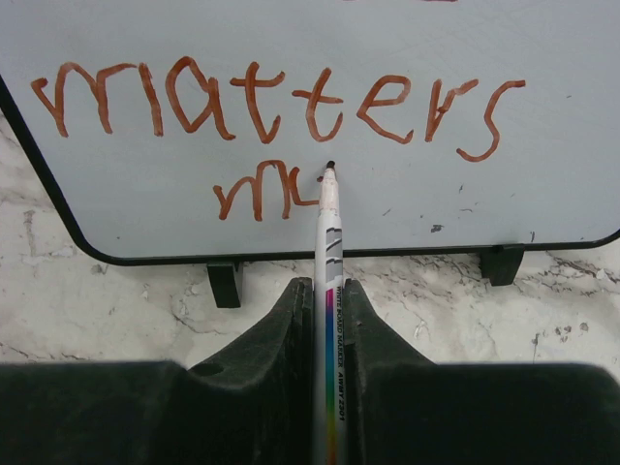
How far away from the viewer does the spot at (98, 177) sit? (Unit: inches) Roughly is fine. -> roughly 7 in
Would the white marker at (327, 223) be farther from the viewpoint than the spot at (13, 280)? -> nope
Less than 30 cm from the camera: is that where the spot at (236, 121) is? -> yep
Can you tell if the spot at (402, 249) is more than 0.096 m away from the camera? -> yep
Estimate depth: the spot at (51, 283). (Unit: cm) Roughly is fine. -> roughly 24 cm
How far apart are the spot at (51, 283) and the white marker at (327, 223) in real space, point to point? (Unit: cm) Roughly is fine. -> roughly 17 cm
